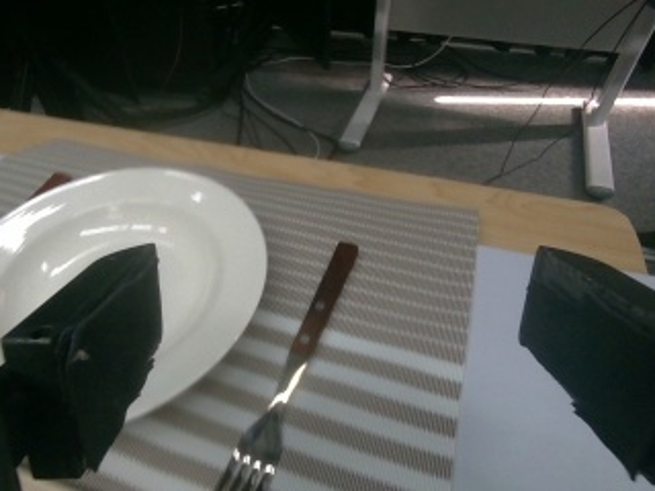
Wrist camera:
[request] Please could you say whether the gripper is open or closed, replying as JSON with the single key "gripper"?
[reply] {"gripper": "open"}
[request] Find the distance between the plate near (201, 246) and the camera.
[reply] 0.32 m
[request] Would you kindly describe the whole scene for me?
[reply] A table is set with a white plate and a wooden-handled fork on a placemat, and the dark fingers of a gripper reach in from both sides. Beyond the table edge, there are cables on a grey floor and the pale legs of another piece of furniture.
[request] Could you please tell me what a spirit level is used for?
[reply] A spirit level is used to check whether a surface is perfectly horizontal or vertical.
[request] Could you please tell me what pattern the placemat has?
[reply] The placemat has a pattern of light and dark stripes.
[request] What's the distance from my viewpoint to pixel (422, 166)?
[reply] 1.43 m
